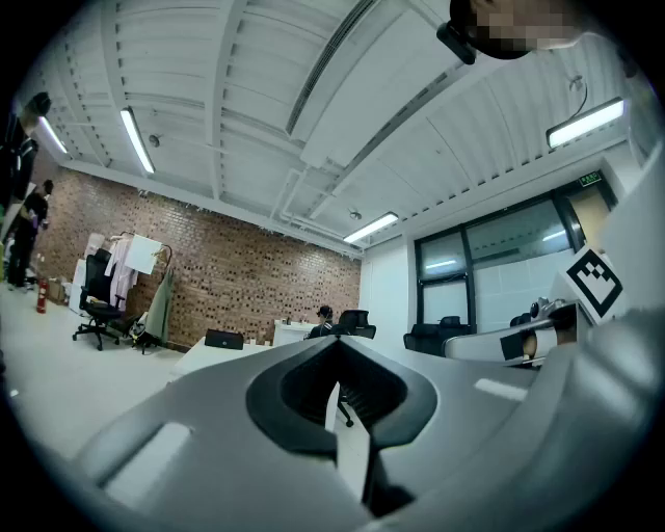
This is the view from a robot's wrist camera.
Which is closer: the point at 402,235, the table at 223,354?
the table at 223,354
What's nearer the camera in this picture, the point at 314,236 or the point at 428,273?
The point at 428,273 is nearer.
How far is the point at 367,118 located from the table at 223,354 in m? Roughly is fine.
Roughly 2.0 metres in a straight line.
If you stretched a string from the point at 402,235 straight to the point at 236,282, how long would it be in m? Roughly is fine.
Looks like 3.1 metres.
Estimate the true distance between the point at 428,273 and the point at 314,236. Report lengths in m. Roughly is fine.
Around 2.3 metres, point to point.
Is the point at 367,118 more in the foreground than the point at 389,313? Reply YES or NO.
YES
What is the true 3D distance from the point at 389,313 to the point at 272,316 in m? Roughly is fine.
approx 2.1 metres
Depth estimate for the point at 272,316, please. Report lengths in m. Roughly is fine.
Around 2.5 metres.
